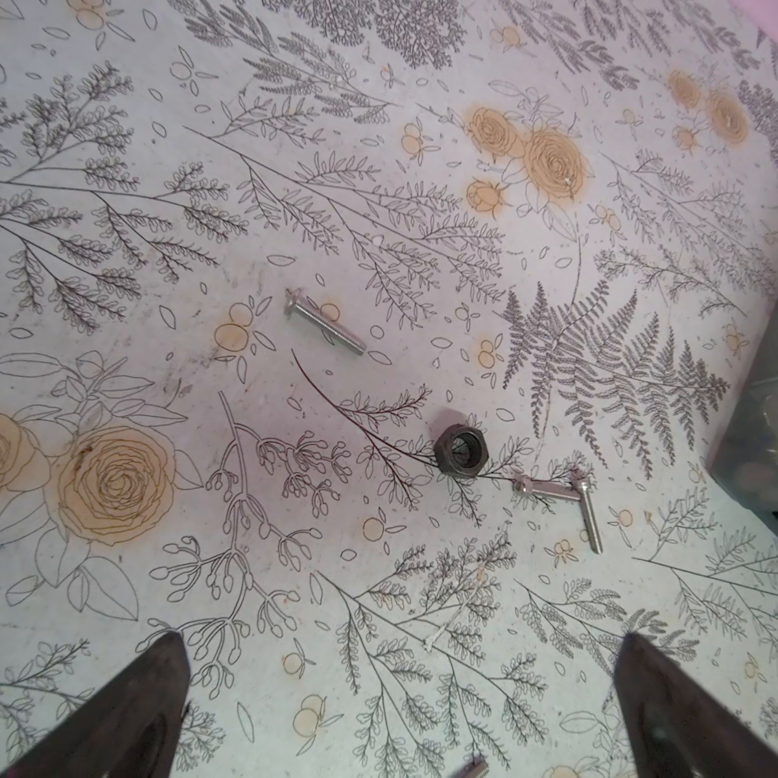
> With the silver screw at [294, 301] as the reference, is the black nut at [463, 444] to its left or right in the image?
Right.
> quick one: in the image, would the silver screw go down or up to get to the black nut?
Down.
